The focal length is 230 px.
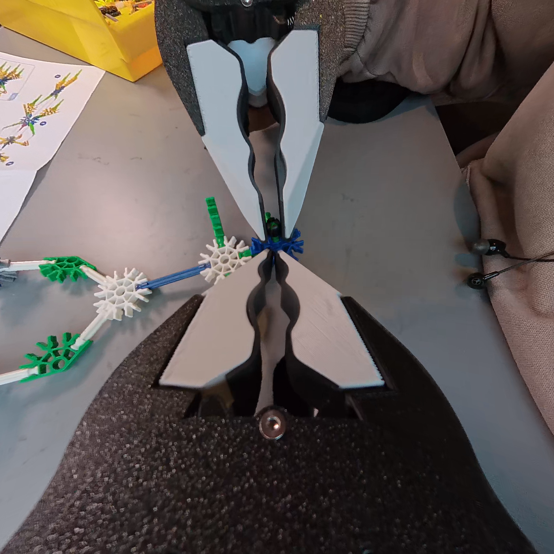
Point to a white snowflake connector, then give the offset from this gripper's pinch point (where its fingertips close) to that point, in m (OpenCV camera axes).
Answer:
(224, 259), offset (-0.037, 0.002, 0.012)

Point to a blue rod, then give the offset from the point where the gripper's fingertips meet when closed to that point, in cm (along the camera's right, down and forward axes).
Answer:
(174, 277), offset (-7.1, 1.5, 0.9)

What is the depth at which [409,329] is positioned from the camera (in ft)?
0.528

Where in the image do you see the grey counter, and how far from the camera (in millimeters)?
(374, 185), 215 millimeters

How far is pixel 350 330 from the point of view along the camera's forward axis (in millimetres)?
82

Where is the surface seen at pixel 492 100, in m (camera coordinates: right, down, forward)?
(0.268, -0.220, 0.289)

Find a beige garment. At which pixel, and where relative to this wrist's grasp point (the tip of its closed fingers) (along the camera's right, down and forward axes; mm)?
[521, 239], offset (162, -10, 1)

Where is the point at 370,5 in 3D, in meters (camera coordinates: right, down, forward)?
(0.081, -0.233, 0.200)

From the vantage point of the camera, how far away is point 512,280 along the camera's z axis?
0.154m

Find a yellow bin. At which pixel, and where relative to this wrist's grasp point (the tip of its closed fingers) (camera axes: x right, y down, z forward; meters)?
(90,33), offset (-0.197, -0.243, 0.093)

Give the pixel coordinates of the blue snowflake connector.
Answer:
[277, 246]

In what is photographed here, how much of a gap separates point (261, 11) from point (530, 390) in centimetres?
25.9

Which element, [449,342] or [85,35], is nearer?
[449,342]

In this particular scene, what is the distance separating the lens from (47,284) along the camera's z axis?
175mm

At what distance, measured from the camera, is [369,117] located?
0.247 meters

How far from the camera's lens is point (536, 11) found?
0.195m

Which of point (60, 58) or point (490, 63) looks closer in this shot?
point (490, 63)

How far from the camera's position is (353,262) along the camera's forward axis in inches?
7.18

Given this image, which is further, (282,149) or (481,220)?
(481,220)

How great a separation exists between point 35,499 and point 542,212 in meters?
0.331

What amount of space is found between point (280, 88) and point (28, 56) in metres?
0.419

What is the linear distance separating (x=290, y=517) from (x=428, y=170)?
272mm

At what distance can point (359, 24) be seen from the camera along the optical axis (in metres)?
0.198
